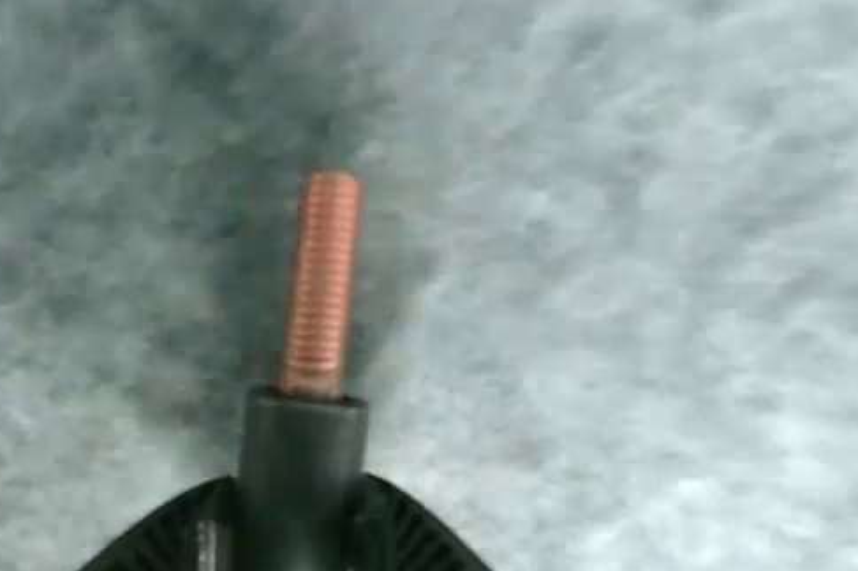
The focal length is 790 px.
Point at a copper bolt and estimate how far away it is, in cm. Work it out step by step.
Position in the image: (325, 281)
Endpoints: (309, 392), (337, 172)
Span in pixels = √((337 − 309)² + (392 − 172)²) = 222 px
Real span ≈ 3.4 cm
Depth = focal length × real span ÷ span in pixels = 790 × 3.4 ÷ 222 = 12.1 cm
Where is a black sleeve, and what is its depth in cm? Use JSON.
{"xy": [298, 459], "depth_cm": 11.5}
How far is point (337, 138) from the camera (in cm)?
13.6
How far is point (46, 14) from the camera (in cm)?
13.2
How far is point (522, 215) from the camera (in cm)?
13.9
